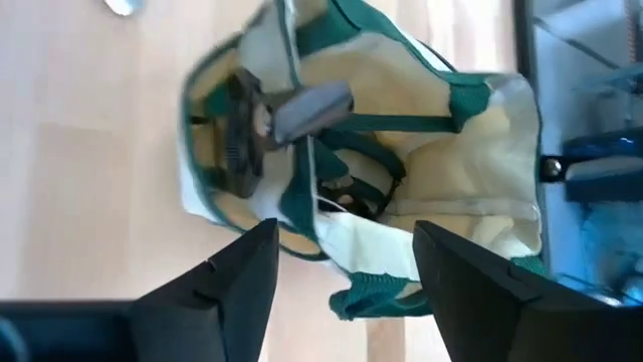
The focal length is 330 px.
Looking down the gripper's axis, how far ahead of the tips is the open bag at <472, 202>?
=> 99 mm
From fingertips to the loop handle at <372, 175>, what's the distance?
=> 174 mm
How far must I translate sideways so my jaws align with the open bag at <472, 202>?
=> right by 90 mm
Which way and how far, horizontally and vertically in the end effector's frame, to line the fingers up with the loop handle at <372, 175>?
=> right by 34 mm; down by 39 mm
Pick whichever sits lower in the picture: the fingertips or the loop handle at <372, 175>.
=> the fingertips
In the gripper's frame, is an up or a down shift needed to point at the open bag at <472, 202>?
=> down
